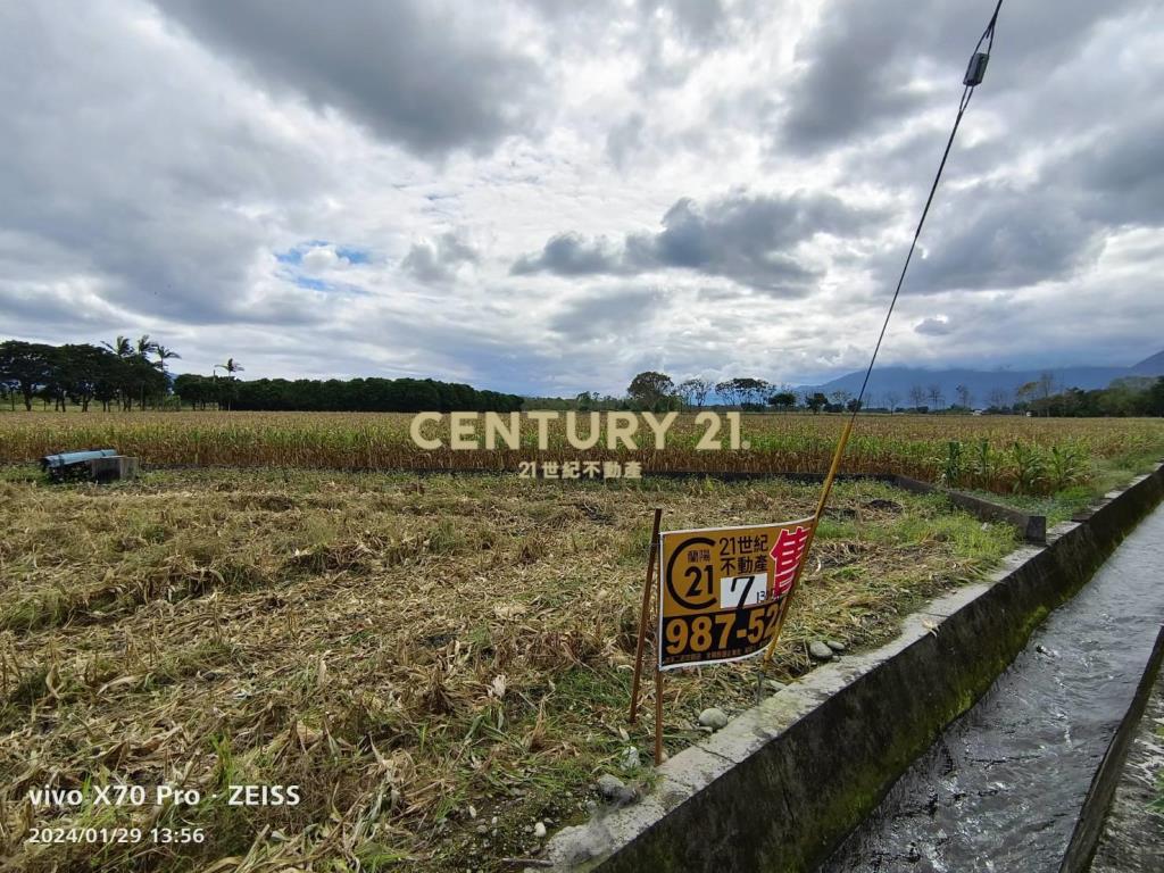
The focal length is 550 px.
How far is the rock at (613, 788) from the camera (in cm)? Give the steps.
Edge pixels: (596, 780), (633, 800)
Real span ≈ 15.1 cm
Apparent span = √((633 - 596)² + (800 - 780)²) = 42 px
Depth = focal length · real span / apparent span = 550 · 15.1 / 42 = 197.7 cm
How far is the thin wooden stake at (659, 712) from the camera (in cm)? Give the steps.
Edge pixels: (659, 671), (658, 766)
Real span ≈ 36.5 cm
Apparent span = √((659 - 658)² + (766 - 671)²) = 95 px
Depth = focal length · real span / apparent span = 550 · 36.5 / 95 = 211.3 cm
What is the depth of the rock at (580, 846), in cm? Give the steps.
Edge pixels: (547, 858), (612, 835)
Real span ≈ 21.7 cm
Apparent span = √((612 - 547)² + (858 - 835)²) = 69 px
Depth = focal length · real span / apparent span = 550 · 21.7 / 69 = 173.0 cm
